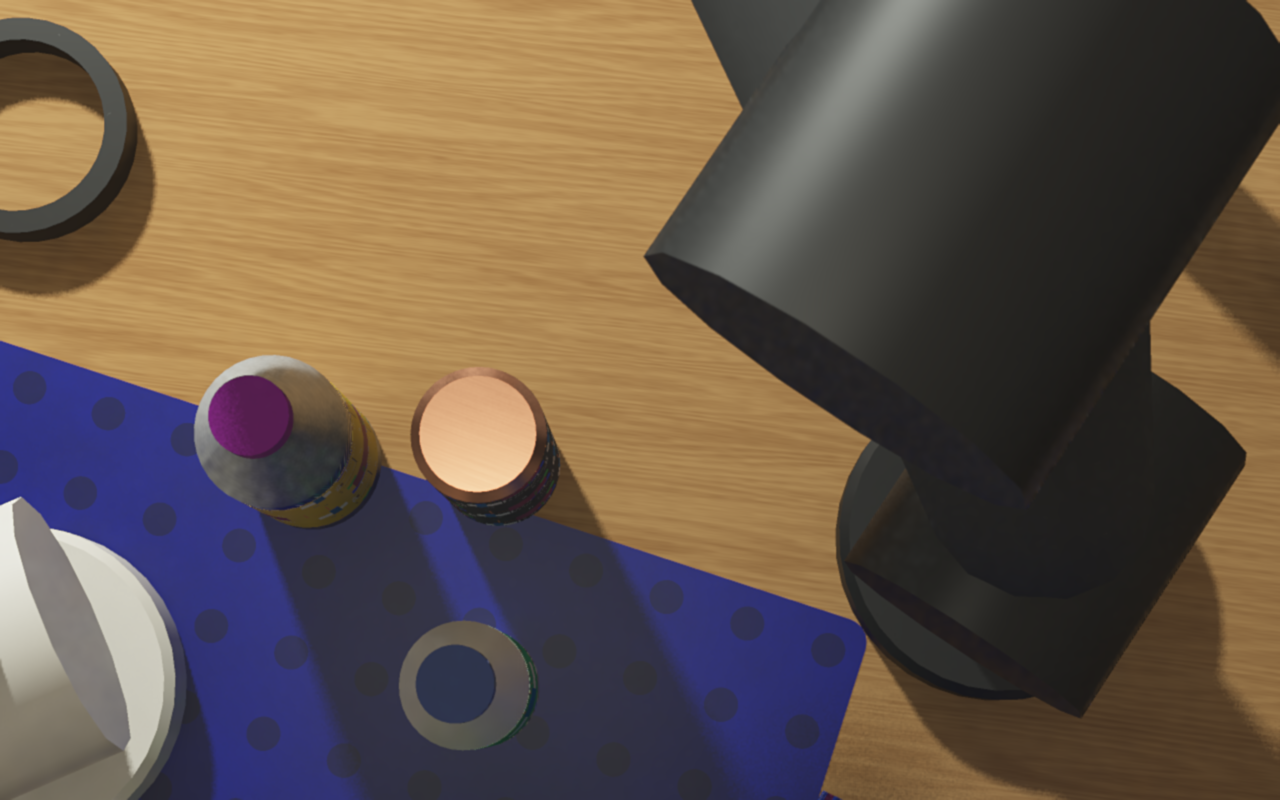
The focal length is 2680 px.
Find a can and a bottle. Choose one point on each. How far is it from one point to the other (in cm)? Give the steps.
Can: pixel (486, 445), depth ≈ 103.5 cm
Bottle: pixel (468, 686), depth ≈ 101.9 cm
Gap in the image plane ≈ 9.2 cm
Depth gap = 103.5 − 101.9 = 1.6 cm
Total distance = √(gap in the image plane² + depth gap²) = √(9.2² + 1.6²) = 9.3 cm
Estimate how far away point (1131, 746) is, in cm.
115.1
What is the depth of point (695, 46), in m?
1.190
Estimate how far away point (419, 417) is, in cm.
103.7
